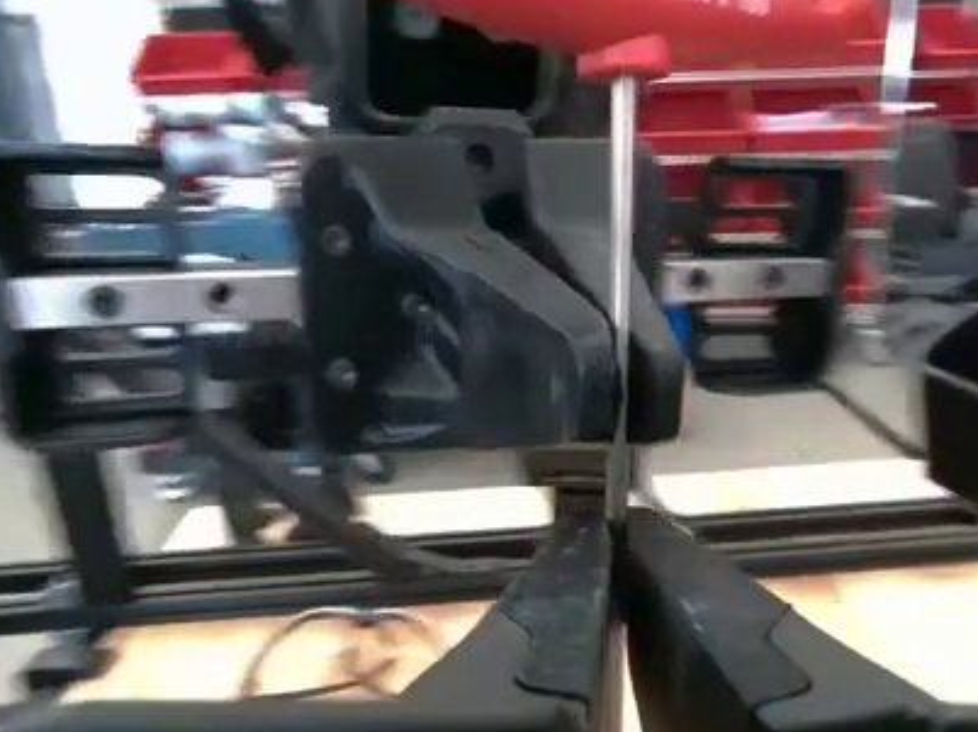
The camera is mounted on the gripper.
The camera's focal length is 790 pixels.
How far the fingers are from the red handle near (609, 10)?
6.7 centimeters from the fingertips.
